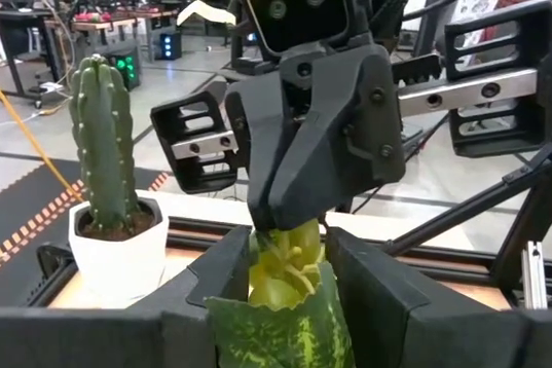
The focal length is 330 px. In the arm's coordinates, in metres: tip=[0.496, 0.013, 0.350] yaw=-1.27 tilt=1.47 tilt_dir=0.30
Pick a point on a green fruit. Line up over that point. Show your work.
Green fruit: at (273, 294)
Spot straight below the gripper: (288, 246)
Offset right in the picture ≈ -0.005 m
Offset up in the picture ≈ -0.013 m
Picture right, in the arm's axes = (cos(yaw), sin(yaw)) = (cos(-1.27), sin(-1.27)) = (0.296, -0.955)
Picture up, in the arm's axes = (-sin(yaw), cos(yaw)) = (0.955, 0.296)
Move = offset right * picture right + offset up * picture up = -0.005 * (0.296, -0.955) + (-0.013) * (0.955, 0.296) = (-0.014, 0.001) m
Target = tip + move = (0.496, 0.013) + (-0.014, 0.001) = (0.482, 0.014) m
Distance to move = sqrt((-0.014)^2 + 0.001^2) = 0.014 m
Lined up before moving (within 0.02 m)? 0.014 < 0.02, so yes
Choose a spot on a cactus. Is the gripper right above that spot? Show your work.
Cactus: at (101, 114)
Spot straight below the gripper: (288, 246)
Offset right in the picture ≈ -0.181 m
Offset up in the picture ≈ 0.271 m
Picture right, in the arm's axes = (cos(yaw), sin(yaw)) = (cos(-1.27), sin(-1.27)) = (0.296, -0.955)
Picture up, in the arm's axes = (-sin(yaw), cos(yaw)) = (0.955, 0.296)
Move = offset right * picture right + offset up * picture up = -0.181 * (0.296, -0.955) + 0.271 * (0.955, 0.296) = (0.205, 0.253) m
Target = tip + move = (0.496, 0.013) + (0.205, 0.253) = (0.701, 0.266) m
Distance to move = sqrt(0.205^2 + 0.253^2) = 0.326 m
Lined up (within 0.02 m)? 0.326 >= 0.02, so no
